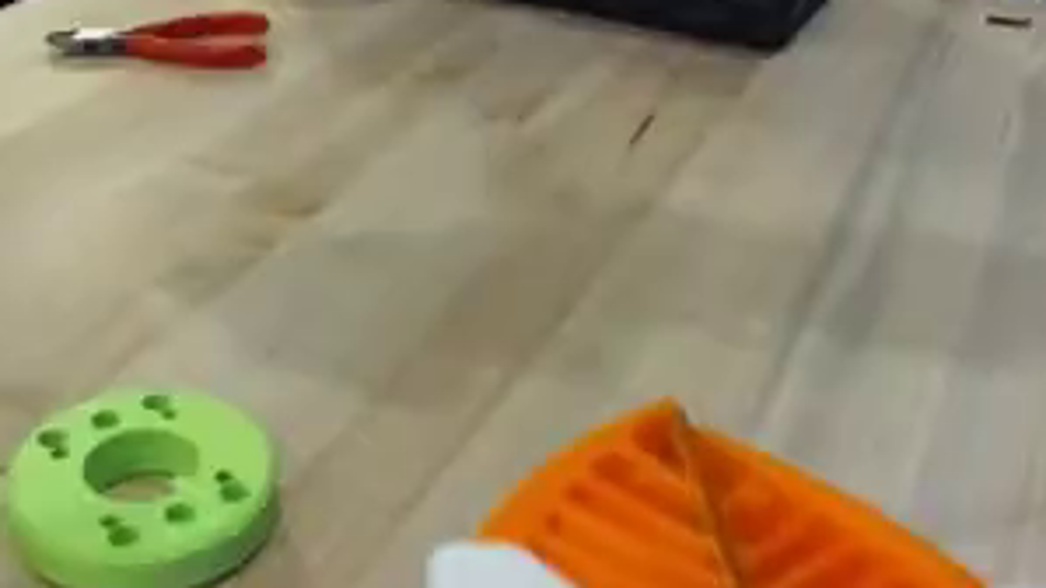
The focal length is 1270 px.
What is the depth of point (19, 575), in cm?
40.8
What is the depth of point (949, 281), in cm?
55.8
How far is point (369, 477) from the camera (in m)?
0.448
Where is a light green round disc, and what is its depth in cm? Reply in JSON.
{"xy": [141, 474], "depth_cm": 43.9}
